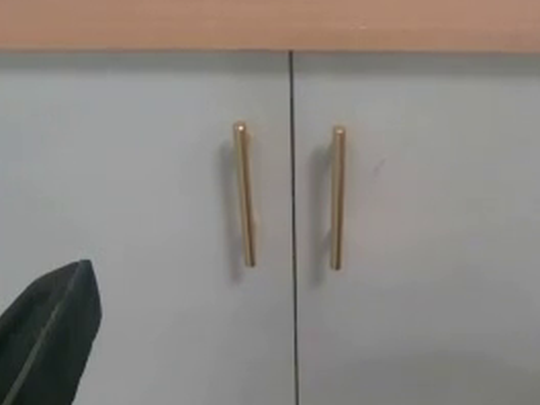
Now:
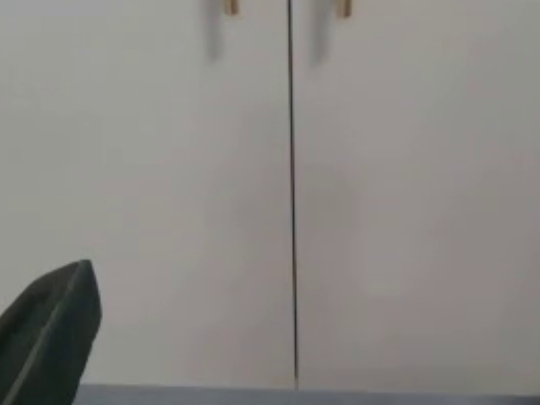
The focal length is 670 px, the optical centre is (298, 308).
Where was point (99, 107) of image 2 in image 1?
[144, 309]
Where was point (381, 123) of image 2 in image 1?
[366, 322]
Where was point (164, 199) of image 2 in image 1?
[193, 367]
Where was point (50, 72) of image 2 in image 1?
[107, 288]
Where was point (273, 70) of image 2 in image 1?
[281, 289]
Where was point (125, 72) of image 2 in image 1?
[166, 289]
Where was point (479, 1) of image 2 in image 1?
[440, 251]
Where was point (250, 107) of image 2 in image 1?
[263, 311]
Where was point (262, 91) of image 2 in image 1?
[273, 301]
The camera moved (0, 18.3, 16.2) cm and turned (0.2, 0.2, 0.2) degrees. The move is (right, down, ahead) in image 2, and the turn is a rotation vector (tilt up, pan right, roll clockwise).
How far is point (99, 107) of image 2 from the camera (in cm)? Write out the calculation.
Match in image 1: (144, 309)
Lens distortion: small
With the camera's turn undone = (144, 309) rotated by (-0.2, -0.2, -0.2) degrees = (142, 312)
Shift in y = 312 - 107 = 205 px
Pixels from centre = 312 - 308 = 4 px
Depth = (focal length * move down - pixels from centre * move ahead) / shift = (670 * 18.3 - 4 * 16.2) / 205 = (12261 - 64.8) / 205 = 12196.2 / 205 = 59.5 cm
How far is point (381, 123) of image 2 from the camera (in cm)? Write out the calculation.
Match in image 1: (366, 322)
Lens distortion: small
With the camera's turn undone = (366, 322) rotated by (-0.2, -0.2, -0.2) degrees = (364, 324)
Shift in y = 324 - 123 = 201 px
Pixels from centre = 324 - 308 = 16 px
Depth = (focal length * move down - pixels from centre * move ahead) / shift = (670 * 18.3 - 16 * 16.2) / 201 = (12261 - 259.2) / 201 = 12001.8 / 201 = 59.7 cm
